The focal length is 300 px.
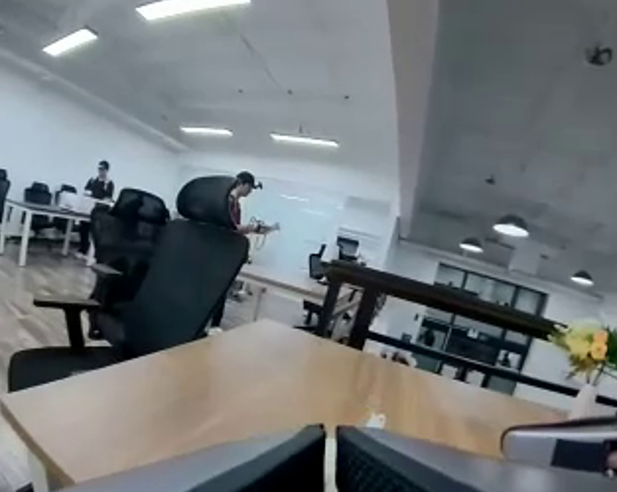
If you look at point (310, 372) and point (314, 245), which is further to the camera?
point (314, 245)

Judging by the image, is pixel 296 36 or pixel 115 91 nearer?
pixel 296 36

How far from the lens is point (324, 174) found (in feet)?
19.059

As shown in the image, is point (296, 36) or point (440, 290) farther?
point (296, 36)

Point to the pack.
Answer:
(371, 422)

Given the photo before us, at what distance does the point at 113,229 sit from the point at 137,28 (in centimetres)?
410.0

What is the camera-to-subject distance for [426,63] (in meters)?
1.451

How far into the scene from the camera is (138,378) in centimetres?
41.3

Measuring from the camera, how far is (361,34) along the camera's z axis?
3185 millimetres

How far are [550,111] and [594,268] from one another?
418.2cm

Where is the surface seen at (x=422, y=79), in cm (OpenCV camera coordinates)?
(65.6, -99.7, 159.3)

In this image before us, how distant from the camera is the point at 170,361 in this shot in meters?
0.508

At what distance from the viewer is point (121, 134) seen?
4974mm

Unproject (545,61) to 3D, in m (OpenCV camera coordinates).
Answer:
(2.270, -1.892, 2.235)

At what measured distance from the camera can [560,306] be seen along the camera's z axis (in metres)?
4.969

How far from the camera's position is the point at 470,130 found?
12.390 ft

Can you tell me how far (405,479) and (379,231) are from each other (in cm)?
570.0

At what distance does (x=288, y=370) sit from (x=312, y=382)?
0.206 feet
